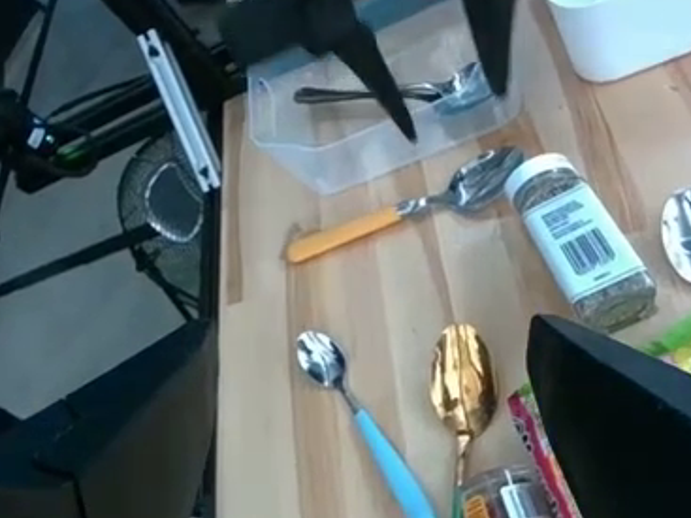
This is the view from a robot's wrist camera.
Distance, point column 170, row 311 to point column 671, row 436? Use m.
1.687
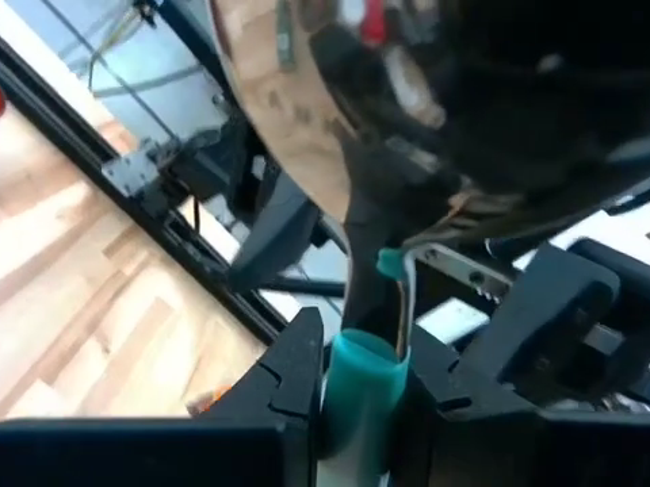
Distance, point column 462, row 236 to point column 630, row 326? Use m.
0.131
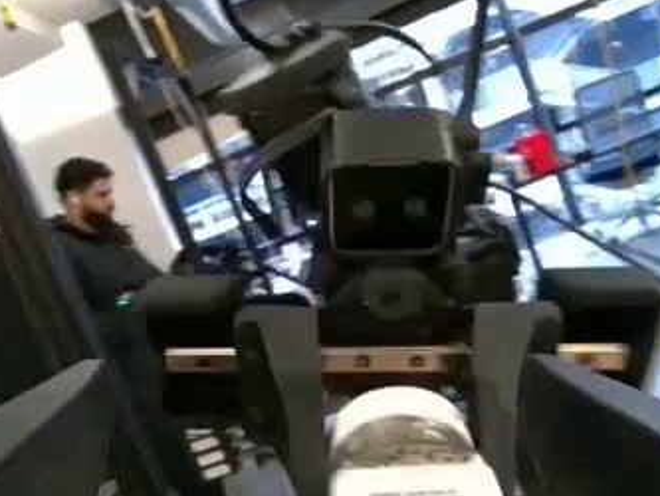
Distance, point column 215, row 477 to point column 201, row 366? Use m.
1.641
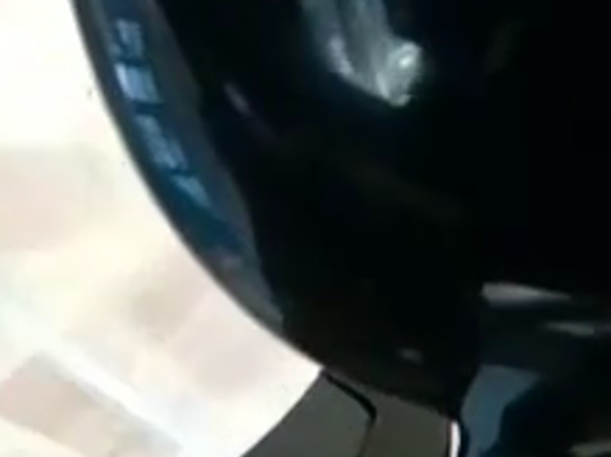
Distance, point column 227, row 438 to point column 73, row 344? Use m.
0.037
